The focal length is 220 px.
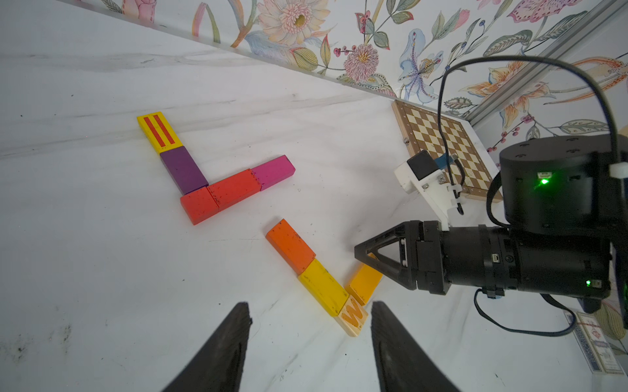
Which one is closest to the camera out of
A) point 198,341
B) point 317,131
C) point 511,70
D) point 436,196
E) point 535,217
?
point 535,217

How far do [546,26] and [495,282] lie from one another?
2.271 feet

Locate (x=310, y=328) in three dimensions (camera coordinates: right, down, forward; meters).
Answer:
(-0.001, 0.142, 0.243)

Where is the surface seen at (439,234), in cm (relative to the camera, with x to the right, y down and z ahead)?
(12.7, 4.0, 21.9)

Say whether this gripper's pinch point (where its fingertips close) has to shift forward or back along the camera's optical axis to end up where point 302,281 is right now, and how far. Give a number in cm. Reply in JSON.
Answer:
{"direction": "forward", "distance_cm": 16.1}

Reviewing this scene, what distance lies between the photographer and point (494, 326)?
1.131 feet

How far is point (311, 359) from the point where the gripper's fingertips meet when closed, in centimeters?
17.7

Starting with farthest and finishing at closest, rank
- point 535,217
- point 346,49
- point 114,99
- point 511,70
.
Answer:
1. point 511,70
2. point 346,49
3. point 114,99
4. point 535,217

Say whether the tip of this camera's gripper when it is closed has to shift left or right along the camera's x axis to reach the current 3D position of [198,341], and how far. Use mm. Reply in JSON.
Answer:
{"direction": "left", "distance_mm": 104}

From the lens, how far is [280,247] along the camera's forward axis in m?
0.26

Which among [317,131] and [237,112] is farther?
[317,131]

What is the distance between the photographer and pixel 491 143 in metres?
0.70

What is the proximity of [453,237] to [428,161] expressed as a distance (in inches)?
3.26

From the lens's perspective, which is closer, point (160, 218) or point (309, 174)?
point (160, 218)

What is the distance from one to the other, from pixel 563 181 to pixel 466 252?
0.09 m

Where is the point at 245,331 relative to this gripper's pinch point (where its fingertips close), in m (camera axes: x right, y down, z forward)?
(-0.027, 0.003, -0.005)

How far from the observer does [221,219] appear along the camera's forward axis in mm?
263

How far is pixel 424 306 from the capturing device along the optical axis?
31.2 centimetres

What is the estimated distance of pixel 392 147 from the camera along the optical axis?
469 mm

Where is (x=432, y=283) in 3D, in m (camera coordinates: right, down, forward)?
(0.119, 0.085, 0.215)

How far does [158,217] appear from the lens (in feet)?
0.78

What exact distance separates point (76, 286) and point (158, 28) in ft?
1.34

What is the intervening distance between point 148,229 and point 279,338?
0.17 metres

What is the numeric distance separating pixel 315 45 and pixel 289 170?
0.33 metres

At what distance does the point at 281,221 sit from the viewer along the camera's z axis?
0.27m

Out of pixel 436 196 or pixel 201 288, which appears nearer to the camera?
pixel 201 288

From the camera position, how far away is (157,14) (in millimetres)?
396
